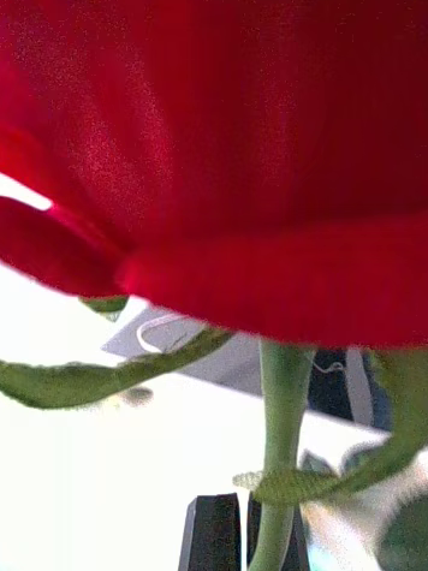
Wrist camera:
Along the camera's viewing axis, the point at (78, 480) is 507 mm out.
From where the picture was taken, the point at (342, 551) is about 383 mm away.
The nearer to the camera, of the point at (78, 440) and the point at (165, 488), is the point at (165, 488).
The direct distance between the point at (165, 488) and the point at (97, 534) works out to 72 mm.
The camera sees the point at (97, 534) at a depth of 449 mm.
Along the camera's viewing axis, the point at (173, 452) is 510 mm out.
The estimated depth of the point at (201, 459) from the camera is 494 mm.
